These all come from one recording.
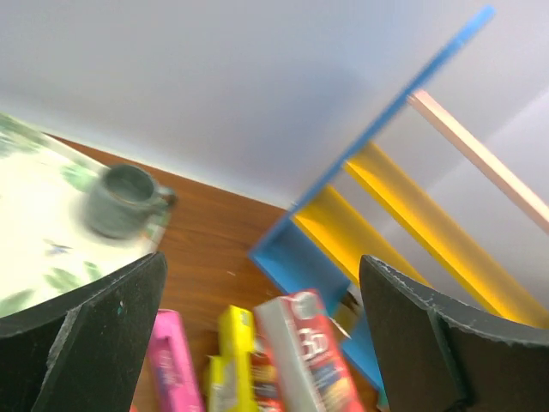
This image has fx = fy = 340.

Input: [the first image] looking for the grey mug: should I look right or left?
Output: Left
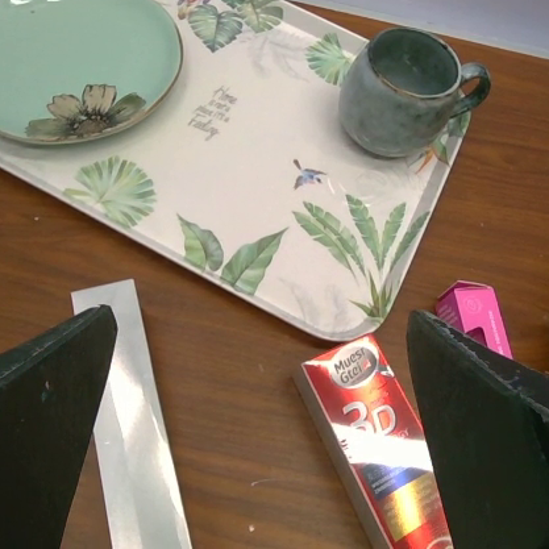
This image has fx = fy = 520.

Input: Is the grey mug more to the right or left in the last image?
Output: Right
